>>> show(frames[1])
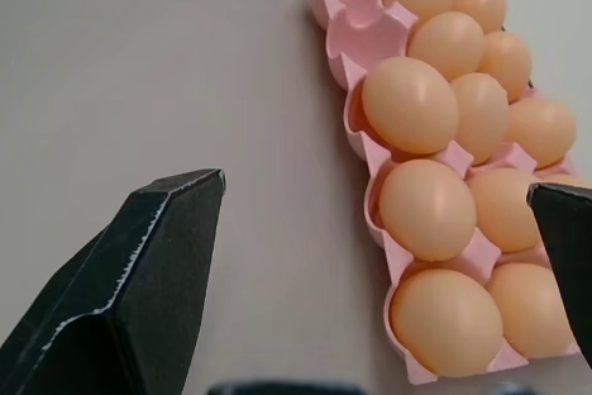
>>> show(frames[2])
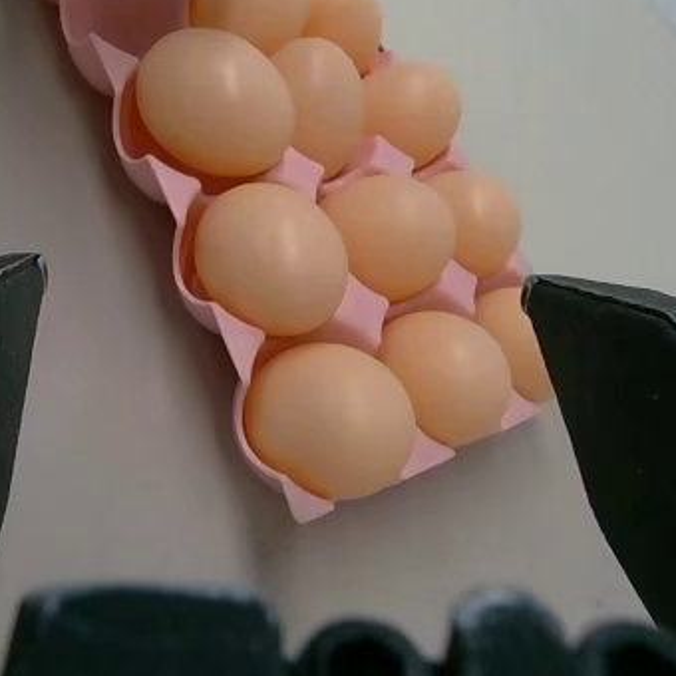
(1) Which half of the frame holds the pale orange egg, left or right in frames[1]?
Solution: right
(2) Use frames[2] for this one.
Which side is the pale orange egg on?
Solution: left
